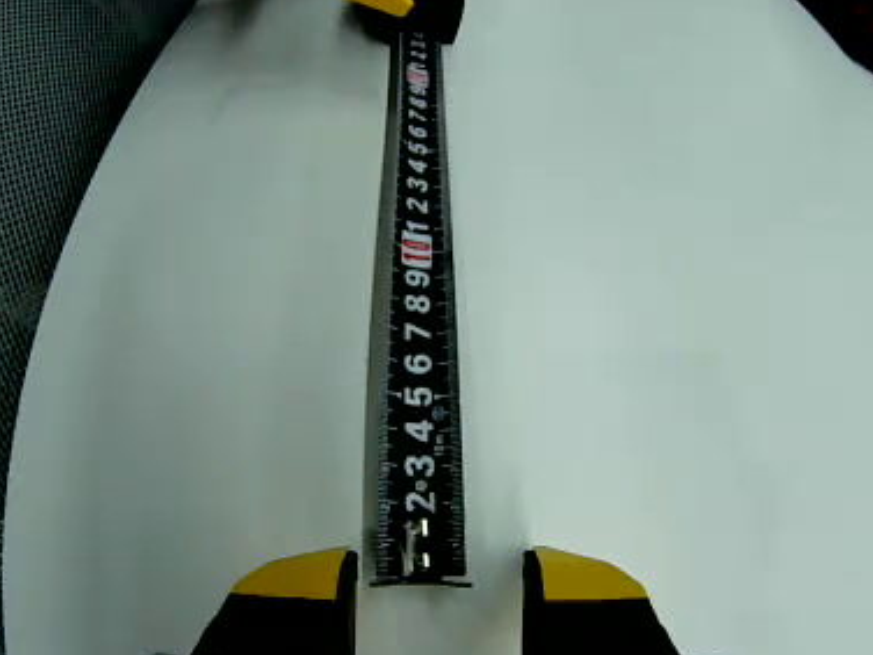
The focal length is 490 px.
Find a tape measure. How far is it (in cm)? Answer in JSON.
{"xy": [416, 470], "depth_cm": 12.3}
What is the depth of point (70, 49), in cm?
19.2
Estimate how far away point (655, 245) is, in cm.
17.6
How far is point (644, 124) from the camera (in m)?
0.205
